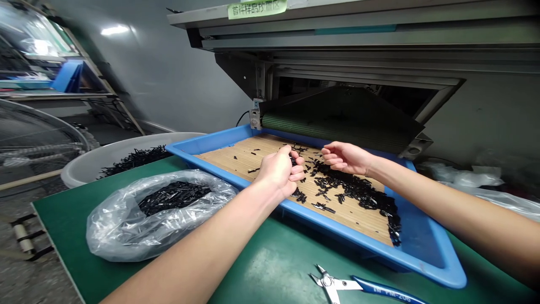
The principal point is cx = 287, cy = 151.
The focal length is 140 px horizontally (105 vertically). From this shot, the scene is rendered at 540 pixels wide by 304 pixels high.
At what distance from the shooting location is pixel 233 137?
1.624 feet

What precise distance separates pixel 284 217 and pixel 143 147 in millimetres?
940

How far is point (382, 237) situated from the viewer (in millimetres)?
220

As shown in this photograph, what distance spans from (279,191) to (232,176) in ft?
0.367

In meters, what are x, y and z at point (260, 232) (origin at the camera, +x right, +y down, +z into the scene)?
(-0.046, 0.186, 0.235)

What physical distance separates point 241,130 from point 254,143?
3.24 inches

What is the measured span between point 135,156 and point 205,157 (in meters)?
0.647

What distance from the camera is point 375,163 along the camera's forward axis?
26.5cm

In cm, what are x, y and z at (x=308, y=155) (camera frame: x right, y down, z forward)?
(7.2, 1.6, 46.3)

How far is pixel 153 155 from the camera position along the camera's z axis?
71.4cm

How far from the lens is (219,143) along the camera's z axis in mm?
454

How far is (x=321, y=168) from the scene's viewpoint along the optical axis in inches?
15.61

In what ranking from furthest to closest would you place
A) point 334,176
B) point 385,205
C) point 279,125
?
point 279,125, point 334,176, point 385,205

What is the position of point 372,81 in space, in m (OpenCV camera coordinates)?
(0.289, -0.317, 0.463)

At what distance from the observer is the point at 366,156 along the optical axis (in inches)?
10.77

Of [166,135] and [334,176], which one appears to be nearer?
[334,176]

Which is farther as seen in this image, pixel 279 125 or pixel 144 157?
pixel 144 157

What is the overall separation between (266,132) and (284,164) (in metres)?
0.434

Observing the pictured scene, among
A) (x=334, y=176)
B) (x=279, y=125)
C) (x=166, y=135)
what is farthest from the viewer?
(x=166, y=135)

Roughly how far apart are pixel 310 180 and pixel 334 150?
0.377 ft

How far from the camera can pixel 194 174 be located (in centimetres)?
27.0

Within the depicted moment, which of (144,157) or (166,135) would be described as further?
(166,135)

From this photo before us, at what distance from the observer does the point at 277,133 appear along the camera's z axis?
1.982ft
